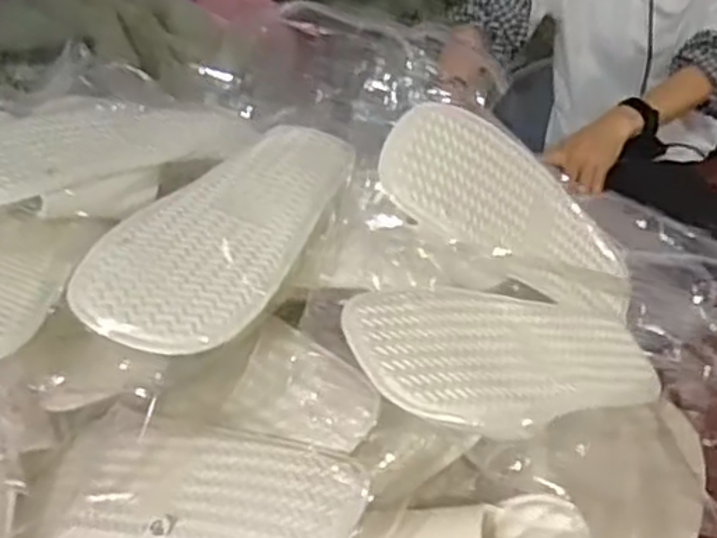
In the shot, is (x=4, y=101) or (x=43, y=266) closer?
(x=43, y=266)

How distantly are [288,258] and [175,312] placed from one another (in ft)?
0.272

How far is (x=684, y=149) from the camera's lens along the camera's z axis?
1.327m

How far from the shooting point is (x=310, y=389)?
479mm

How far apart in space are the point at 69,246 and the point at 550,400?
311 mm

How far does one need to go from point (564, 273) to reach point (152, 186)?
295 mm

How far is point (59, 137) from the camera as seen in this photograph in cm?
60.2

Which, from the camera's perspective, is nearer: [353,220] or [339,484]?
[339,484]

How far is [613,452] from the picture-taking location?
24.09 inches

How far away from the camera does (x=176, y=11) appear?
6.929ft

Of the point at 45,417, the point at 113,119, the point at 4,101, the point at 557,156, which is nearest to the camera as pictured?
the point at 45,417

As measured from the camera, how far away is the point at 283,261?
21.01 inches

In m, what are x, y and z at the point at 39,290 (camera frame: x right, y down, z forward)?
(-0.193, 0.013, 0.528)

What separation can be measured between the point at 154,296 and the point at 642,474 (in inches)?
14.74

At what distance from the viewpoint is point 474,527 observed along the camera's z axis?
1.651 feet

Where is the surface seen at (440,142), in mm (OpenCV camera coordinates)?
(53, -81, 550)

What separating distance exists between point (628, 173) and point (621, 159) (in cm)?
3.2

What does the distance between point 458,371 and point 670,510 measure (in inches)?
9.96

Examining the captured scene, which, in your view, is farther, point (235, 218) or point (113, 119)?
point (113, 119)

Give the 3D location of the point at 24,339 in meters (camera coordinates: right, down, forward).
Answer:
(-0.192, 0.041, 0.501)

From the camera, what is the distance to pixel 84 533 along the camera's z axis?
465mm

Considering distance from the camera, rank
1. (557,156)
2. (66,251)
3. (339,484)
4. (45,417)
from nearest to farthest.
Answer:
1. (339,484)
2. (45,417)
3. (66,251)
4. (557,156)

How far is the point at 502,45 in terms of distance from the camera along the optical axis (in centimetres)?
127.3
